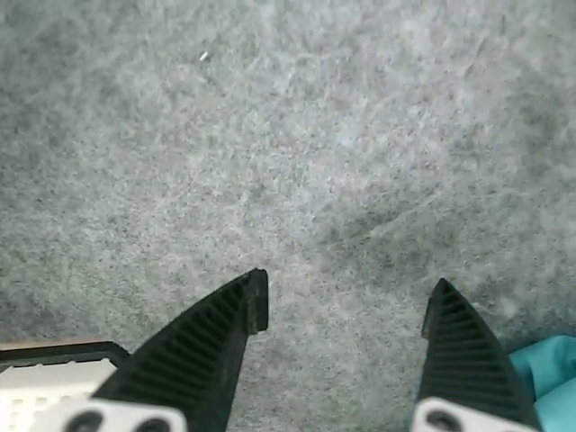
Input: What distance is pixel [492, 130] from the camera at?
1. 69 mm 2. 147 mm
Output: 2
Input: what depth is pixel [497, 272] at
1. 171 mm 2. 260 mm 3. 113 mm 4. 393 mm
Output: 1
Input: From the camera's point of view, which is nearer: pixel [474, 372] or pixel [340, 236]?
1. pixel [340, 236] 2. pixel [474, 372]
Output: 2
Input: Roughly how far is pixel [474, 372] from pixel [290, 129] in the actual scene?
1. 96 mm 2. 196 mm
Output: 1
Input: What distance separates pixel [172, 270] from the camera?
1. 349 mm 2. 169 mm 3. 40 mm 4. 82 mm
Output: 2
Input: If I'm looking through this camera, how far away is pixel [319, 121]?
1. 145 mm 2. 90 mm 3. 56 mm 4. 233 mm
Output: 1
